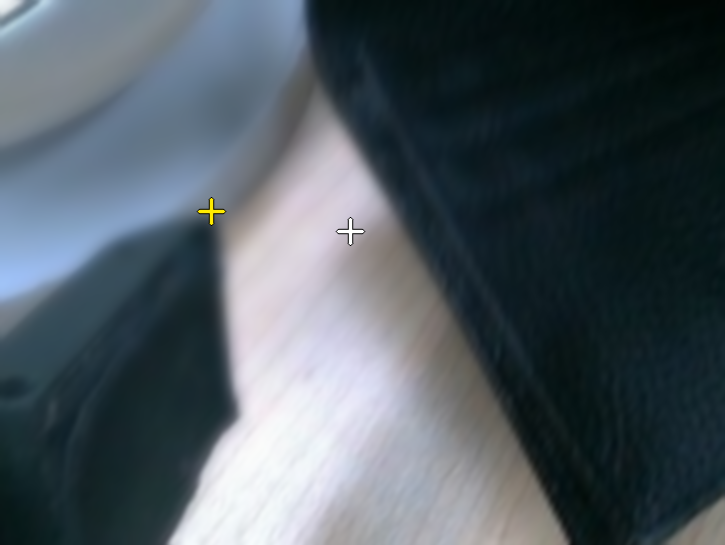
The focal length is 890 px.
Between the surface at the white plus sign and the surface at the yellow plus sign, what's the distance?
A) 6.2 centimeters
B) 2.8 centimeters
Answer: B
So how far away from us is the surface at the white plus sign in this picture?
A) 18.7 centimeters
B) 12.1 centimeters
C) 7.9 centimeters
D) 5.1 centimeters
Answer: A
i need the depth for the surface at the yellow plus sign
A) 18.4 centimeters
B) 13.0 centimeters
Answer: A
